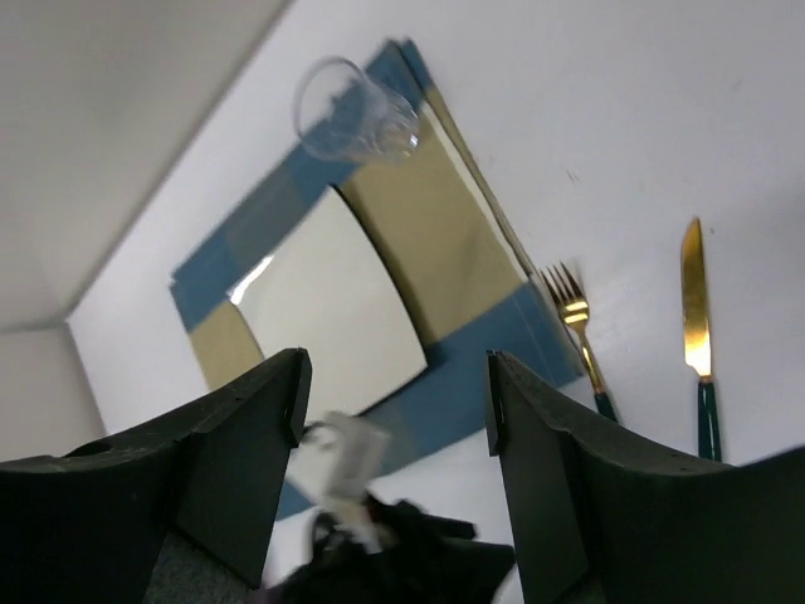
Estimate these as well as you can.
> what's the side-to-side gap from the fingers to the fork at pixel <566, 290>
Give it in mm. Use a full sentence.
To line the gripper up with the fork at pixel <566, 290>, it needs to move 130 mm to the right.
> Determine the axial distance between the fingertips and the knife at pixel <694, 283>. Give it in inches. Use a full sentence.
Along the tool axis, the knife at pixel <694, 283> sits beyond the tool tip by 6.1 in.
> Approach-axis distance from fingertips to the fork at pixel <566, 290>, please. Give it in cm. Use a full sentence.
The approach-axis offset between the TCP and the fork at pixel <566, 290> is 18.5 cm.
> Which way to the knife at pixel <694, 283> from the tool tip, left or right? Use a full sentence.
To bring the tool in line with the knife at pixel <694, 283>, nudge it right.
